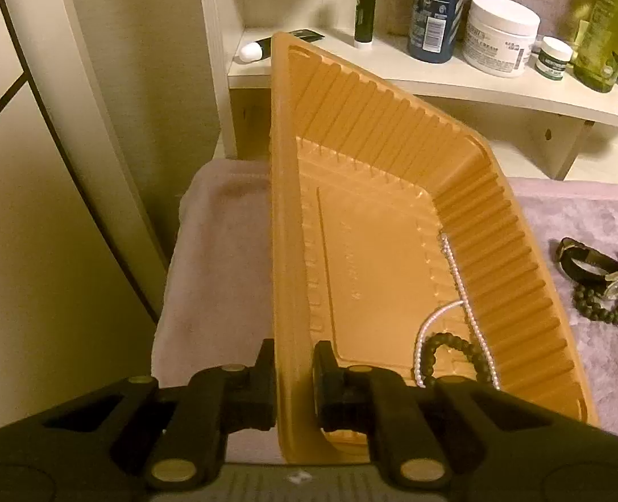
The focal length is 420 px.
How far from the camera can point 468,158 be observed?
0.33m

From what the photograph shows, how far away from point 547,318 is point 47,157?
489 millimetres

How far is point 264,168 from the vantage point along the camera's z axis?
1.254 ft

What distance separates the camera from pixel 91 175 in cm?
47.1

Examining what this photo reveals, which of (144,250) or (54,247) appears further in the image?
(144,250)

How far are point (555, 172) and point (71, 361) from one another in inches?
24.27

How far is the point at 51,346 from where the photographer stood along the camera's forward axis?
427 mm

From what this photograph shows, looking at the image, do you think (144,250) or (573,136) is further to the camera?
(144,250)

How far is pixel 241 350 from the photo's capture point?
0.921ft

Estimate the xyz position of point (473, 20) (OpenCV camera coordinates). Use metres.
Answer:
(0.142, -0.197, 0.306)

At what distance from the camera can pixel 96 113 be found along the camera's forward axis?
399 millimetres

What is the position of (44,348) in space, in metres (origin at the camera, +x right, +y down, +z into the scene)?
(-0.304, 0.113, 0.412)

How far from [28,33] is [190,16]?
0.551ft

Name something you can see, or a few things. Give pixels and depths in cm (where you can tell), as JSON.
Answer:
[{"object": "pearl necklace", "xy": [462, 305]}, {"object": "green oil bottle", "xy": [609, 17], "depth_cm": 27.8}, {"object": "dark bead bracelet", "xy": [453, 343]}, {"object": "cream shelf", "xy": [509, 86], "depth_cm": 32.0}, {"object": "orange plastic tray", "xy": [287, 239], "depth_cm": 15.5}, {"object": "white jar", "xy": [501, 34], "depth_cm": 29.6}]

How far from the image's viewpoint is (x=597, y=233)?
13.80 inches

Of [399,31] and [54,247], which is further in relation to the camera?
[54,247]

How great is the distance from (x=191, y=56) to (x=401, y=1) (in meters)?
0.22

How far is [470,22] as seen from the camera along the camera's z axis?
312 mm
